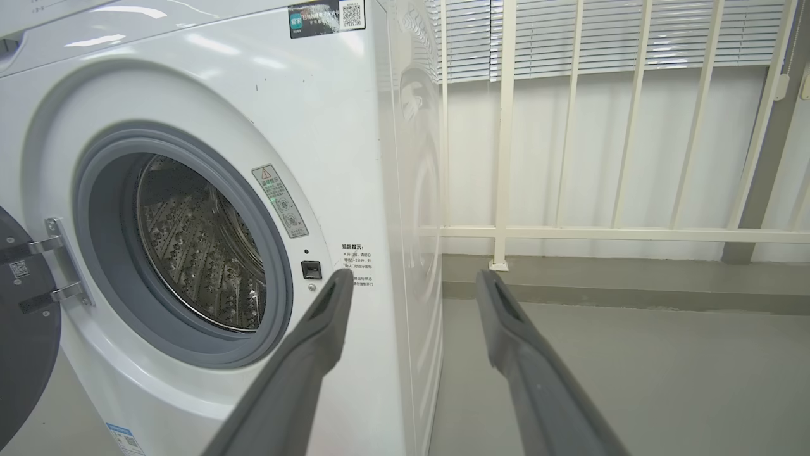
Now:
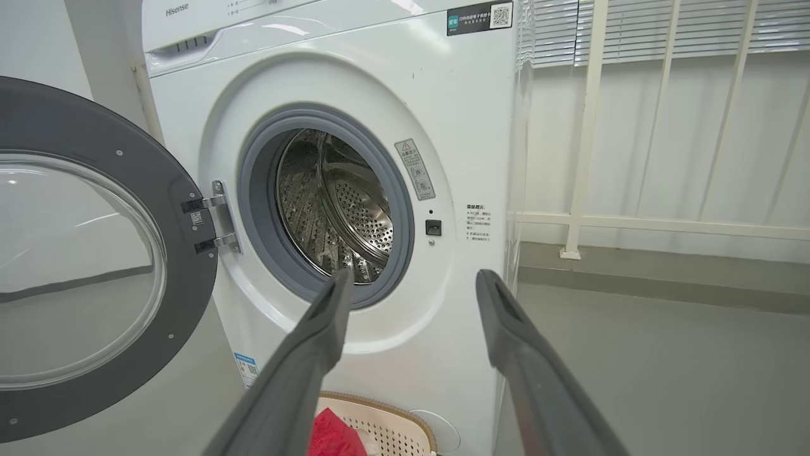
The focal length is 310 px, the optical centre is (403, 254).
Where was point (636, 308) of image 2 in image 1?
[562, 317]
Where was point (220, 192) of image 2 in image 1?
[55, 233]
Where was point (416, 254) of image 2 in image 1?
[297, 301]
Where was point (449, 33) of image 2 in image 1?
[293, 35]
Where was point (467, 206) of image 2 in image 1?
[342, 246]
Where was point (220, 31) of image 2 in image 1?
[26, 33]
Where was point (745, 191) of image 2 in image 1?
[650, 198]
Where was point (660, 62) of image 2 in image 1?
[568, 77]
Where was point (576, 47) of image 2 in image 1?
[491, 62]
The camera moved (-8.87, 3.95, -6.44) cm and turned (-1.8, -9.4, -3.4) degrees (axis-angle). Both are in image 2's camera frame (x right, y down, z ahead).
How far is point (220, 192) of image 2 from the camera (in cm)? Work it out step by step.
Match in image 1: (55, 233)
Lens distortion: too large to triangulate
Depth by eye ≈ 57.3 cm
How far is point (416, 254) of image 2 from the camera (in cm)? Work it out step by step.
Match in image 1: (297, 301)
Lens distortion: small
With the camera's turn undone = (297, 301) rotated by (1.8, 9.4, 3.4) degrees = (349, 285)
Parallax in x = 349 − 416 = -67 px
Pixels from centre = 349 − 403 = -54 px
Depth = (focal length × move right − pixels from centre × move ahead) ÷ parallax = (310 × (-8.87) − (-54) × (-6.44)) ÷ (-67) = (-2749.7 − 347.76) ÷ (-67) = -3097.46 ÷ (-67) = 46.2 cm
